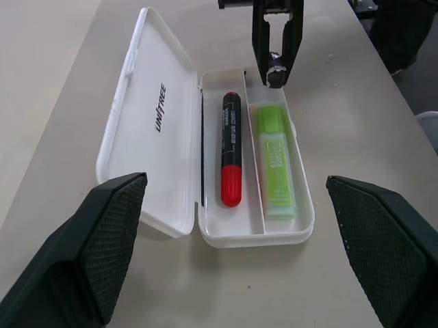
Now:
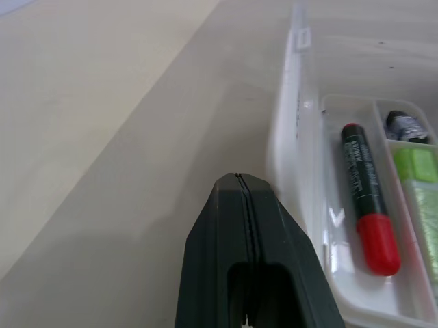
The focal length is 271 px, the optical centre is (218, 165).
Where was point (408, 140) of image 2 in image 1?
[262, 105]
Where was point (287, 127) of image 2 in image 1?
[116, 152]
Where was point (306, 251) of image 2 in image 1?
on the gripper
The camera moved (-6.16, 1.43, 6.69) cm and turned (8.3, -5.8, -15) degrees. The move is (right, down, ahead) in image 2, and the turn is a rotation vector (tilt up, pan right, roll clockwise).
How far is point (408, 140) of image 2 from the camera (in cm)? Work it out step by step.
In image 1: (262, 105)
Lens distortion: small
With the camera's turn undone = (262, 105) rotated by (-8.3, 5.8, 15) degrees = (299, 161)
Shift in x = 299 - 408 = -109 px
Pixels from centre = 299 - 218 = 81 px
Depth = (focal length × move right - pixels from centre × move ahead) / shift = (271 × (-6.16) - 81 × 6.69) / (-109) = (-1669.36 - 541.89) / (-109) = -2211.25 / (-109) = 20.3 cm
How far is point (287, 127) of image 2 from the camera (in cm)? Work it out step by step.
In image 1: (116, 152)
Lens distortion: small
With the camera's turn undone = (116, 152) rotated by (-8.3, 5.8, 15) degrees = (148, 169)
Shift in x = 148 - 287 = -139 px
Pixels from centre = 148 - 218 = -70 px
Depth = (focal length × move right - pixels from centre × move ahead) / shift = (271 × (-6.16) - (-70) × 6.69) / (-139) = (-1669.36 - (-468.3)) / (-139) = -1201.06 / (-139) = 8.6 cm
